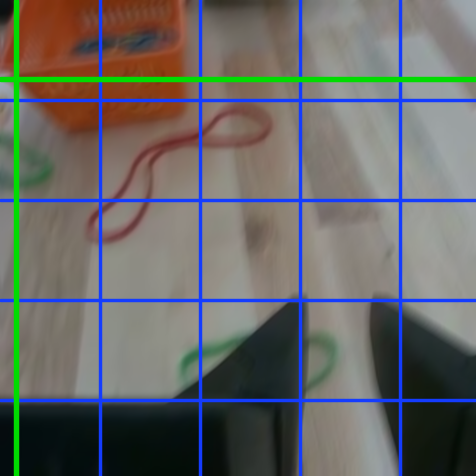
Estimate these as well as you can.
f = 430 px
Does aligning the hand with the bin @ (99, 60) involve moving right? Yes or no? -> No.
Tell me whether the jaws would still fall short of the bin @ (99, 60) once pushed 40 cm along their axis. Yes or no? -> No.
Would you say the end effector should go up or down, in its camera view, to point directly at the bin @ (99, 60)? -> Up.
